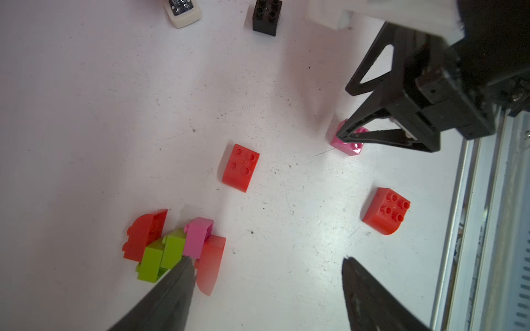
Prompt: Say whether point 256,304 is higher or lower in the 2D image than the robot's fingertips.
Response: lower

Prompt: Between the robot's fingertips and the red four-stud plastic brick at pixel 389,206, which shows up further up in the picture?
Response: the red four-stud plastic brick at pixel 389,206

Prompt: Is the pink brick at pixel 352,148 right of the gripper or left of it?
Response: right

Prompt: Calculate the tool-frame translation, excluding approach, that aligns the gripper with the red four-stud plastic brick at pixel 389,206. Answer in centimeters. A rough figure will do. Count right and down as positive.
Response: 15, 5

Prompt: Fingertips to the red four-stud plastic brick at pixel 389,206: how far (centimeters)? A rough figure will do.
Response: 19

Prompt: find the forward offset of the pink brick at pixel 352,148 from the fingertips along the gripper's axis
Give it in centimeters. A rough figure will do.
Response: 15

